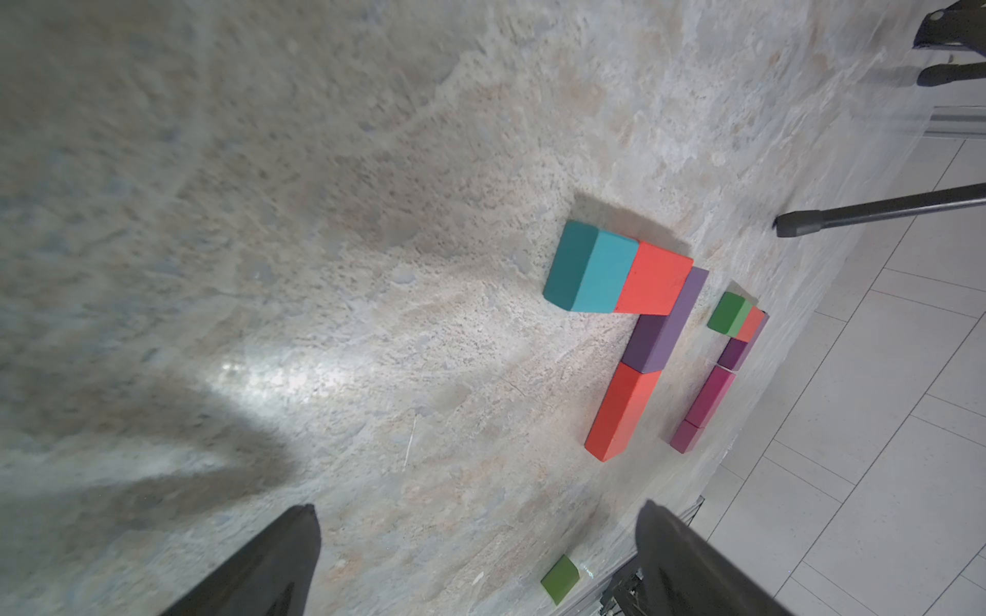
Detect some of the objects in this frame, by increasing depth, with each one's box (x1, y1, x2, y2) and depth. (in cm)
- teal block: [543, 221, 639, 313]; 12.3 cm
- red block: [615, 242, 693, 315]; 15.5 cm
- purple block: [622, 267, 709, 374]; 19.0 cm
- red block: [585, 362, 661, 461]; 20.0 cm
- green block: [708, 292, 752, 337]; 26.7 cm
- green block: [541, 555, 579, 605]; 28.3 cm
- red block: [735, 306, 765, 343]; 30.5 cm
- purple block: [717, 313, 769, 372]; 33.2 cm
- magenta block: [685, 365, 736, 428]; 34.1 cm
- red block: [670, 420, 705, 454]; 35.5 cm

